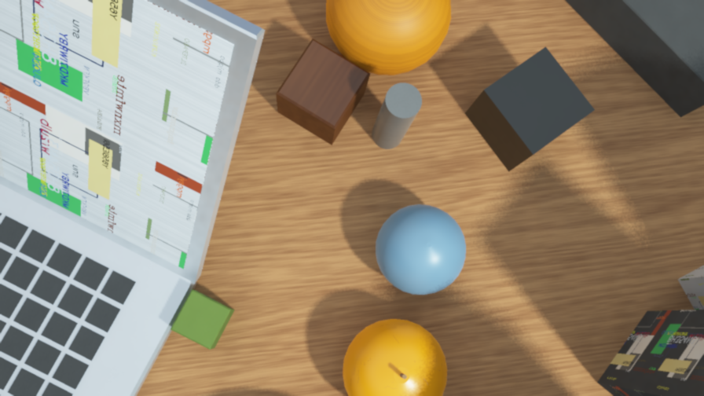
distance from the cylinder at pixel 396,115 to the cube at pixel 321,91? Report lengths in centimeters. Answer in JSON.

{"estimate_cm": 6}

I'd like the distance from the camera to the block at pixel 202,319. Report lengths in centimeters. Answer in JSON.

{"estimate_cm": 42}

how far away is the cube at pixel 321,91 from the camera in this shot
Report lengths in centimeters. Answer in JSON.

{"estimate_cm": 44}

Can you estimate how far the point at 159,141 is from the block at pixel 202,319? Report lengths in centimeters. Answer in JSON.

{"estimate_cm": 12}

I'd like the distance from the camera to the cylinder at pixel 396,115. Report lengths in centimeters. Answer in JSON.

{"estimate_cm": 40}

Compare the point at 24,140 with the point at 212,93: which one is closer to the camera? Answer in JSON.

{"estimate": "point at 212,93"}

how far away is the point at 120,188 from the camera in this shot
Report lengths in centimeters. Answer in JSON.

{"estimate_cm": 40}

